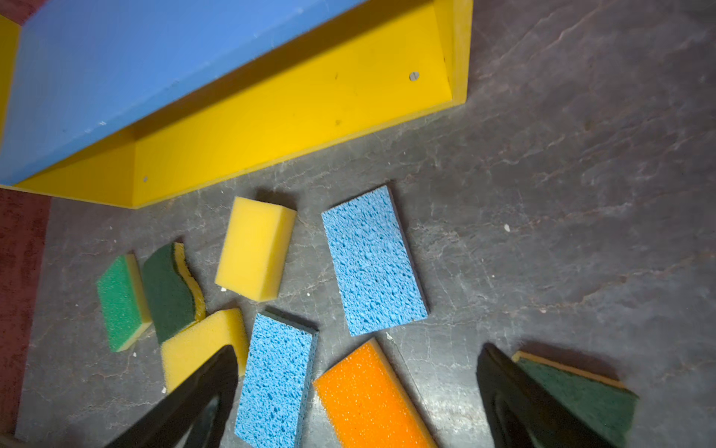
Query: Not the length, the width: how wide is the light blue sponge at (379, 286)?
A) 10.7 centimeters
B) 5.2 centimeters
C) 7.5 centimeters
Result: C
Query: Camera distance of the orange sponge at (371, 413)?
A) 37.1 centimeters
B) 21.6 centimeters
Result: B
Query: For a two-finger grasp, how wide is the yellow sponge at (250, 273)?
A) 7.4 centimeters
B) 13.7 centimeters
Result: A
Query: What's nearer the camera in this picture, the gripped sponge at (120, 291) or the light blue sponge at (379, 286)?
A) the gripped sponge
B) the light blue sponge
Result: B
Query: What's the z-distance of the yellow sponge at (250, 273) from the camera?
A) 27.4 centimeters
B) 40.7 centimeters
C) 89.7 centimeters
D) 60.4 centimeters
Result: A
